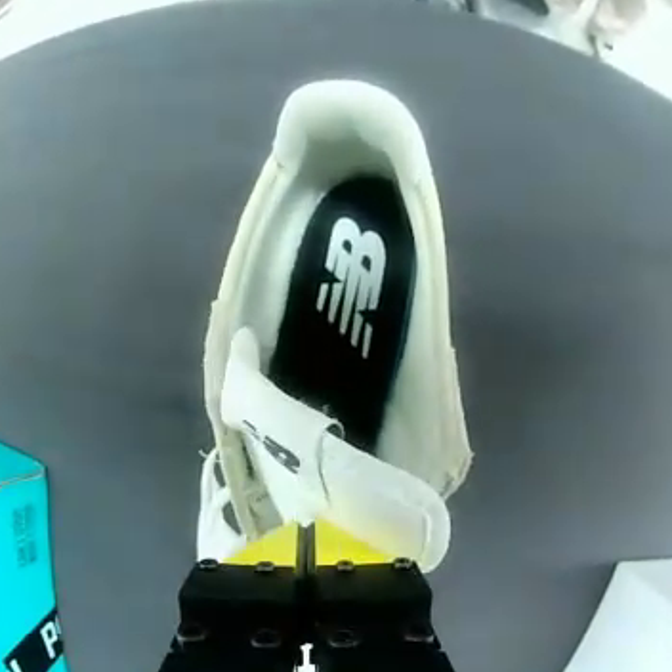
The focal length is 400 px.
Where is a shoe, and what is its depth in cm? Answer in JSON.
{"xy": [335, 273], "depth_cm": 17.6}
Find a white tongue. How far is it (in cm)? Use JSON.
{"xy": [317, 478], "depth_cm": 11.8}
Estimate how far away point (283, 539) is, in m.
0.10
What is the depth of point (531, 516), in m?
0.20
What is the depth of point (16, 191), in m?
0.24
